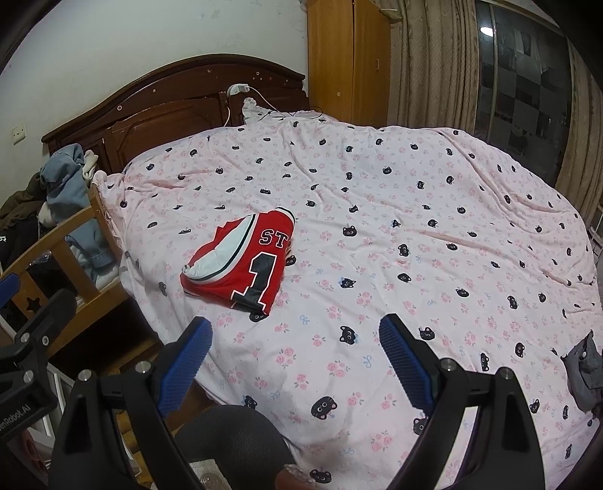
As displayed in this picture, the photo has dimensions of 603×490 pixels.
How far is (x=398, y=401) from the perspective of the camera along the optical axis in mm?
219

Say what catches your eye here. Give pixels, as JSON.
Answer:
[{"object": "grey cloth", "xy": [582, 373]}]

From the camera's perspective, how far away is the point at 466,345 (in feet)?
0.870

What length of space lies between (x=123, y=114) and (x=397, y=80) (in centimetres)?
212.7

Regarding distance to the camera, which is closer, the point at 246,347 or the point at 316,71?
the point at 246,347

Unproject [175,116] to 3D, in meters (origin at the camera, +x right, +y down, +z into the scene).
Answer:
(-0.620, -0.689, 0.902)

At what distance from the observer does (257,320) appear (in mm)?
327

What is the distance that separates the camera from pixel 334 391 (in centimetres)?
24.3

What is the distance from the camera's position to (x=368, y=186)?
2.384ft

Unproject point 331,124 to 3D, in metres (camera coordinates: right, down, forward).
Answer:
(0.149, -0.563, 0.894)

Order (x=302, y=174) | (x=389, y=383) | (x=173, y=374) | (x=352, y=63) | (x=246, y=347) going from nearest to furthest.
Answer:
(x=173, y=374) → (x=389, y=383) → (x=246, y=347) → (x=302, y=174) → (x=352, y=63)

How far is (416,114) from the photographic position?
1.593m

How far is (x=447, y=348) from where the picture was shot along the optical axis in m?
0.265

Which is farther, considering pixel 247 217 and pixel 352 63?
pixel 352 63

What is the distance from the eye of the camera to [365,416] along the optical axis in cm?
21.6

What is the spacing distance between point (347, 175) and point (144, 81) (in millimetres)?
1085

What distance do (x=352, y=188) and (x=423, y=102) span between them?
1660 mm

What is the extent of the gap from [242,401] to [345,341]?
172 millimetres
